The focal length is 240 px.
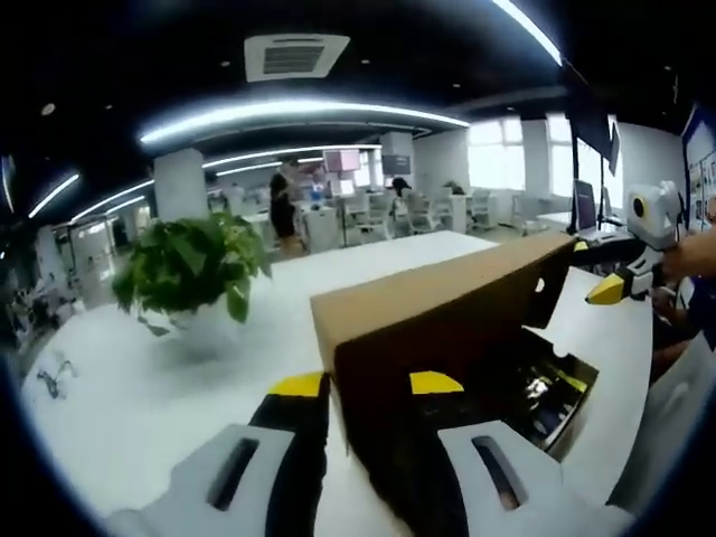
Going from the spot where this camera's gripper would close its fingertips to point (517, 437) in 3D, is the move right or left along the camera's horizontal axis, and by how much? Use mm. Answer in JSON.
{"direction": "right", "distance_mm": 50}

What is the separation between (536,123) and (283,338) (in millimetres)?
5644

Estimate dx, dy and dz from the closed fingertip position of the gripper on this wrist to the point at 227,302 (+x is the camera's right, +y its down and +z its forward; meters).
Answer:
(-0.221, 0.008, 0.206)

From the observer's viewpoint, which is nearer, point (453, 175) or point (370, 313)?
point (370, 313)

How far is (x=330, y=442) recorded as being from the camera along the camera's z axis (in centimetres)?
24.3

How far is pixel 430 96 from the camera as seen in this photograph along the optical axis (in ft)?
11.606

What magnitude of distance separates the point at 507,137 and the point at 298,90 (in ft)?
14.425

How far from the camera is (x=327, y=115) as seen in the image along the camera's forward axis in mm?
4368

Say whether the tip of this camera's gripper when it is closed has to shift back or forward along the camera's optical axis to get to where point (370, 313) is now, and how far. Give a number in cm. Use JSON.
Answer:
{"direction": "back", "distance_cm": 2.5}

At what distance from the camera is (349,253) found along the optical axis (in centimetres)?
103.5

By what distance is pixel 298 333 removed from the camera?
1.611 ft

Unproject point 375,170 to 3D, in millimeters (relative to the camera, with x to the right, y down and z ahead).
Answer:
(224, -2455, 5713)

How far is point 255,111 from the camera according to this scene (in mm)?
2972

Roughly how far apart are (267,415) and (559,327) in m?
0.583

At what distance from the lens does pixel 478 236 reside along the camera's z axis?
13.358ft

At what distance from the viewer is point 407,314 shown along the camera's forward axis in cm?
9.6

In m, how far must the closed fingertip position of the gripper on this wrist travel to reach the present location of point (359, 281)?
0.614

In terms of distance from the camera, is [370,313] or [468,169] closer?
[370,313]

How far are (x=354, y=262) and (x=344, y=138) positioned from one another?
591.9cm

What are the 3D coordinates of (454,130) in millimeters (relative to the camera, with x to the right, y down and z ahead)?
(2323, -3586, 5176)

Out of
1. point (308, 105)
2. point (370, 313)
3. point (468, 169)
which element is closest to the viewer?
point (370, 313)

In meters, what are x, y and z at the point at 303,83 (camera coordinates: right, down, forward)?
(-0.927, -2.700, 2.624)

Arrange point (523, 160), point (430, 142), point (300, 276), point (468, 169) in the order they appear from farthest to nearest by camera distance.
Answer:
point (430, 142) > point (468, 169) > point (523, 160) > point (300, 276)

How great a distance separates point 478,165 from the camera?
16.124 feet

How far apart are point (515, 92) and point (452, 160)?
9.495 feet

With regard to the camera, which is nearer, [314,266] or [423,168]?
[314,266]

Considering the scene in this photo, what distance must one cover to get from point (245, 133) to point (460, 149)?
5.236 meters
